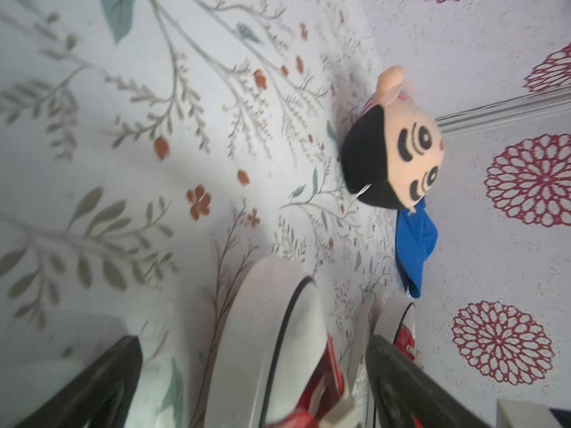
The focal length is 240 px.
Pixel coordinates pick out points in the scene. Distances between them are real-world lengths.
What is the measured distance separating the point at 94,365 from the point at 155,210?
0.053m

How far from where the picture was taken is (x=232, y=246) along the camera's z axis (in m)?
0.130

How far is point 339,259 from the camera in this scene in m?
0.247

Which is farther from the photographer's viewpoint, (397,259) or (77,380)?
(397,259)

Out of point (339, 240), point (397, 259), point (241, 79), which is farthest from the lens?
point (397, 259)

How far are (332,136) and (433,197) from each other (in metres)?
0.644

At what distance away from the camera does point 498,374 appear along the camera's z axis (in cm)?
62.9

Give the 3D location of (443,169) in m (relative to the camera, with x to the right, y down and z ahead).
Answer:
(0.457, -0.123, 0.758)

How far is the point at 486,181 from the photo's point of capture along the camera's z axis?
27.43 inches

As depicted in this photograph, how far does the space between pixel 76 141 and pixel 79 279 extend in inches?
1.74

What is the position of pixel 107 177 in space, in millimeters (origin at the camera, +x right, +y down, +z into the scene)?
(-66, -13, 82)

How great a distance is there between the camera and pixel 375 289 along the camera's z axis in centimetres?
33.2

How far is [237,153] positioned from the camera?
0.452 feet

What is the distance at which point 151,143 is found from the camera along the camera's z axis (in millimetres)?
96

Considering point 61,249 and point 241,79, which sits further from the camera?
point 241,79

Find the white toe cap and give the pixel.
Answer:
(266, 333)

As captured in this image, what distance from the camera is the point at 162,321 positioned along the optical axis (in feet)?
0.313

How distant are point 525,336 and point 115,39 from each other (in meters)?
0.870
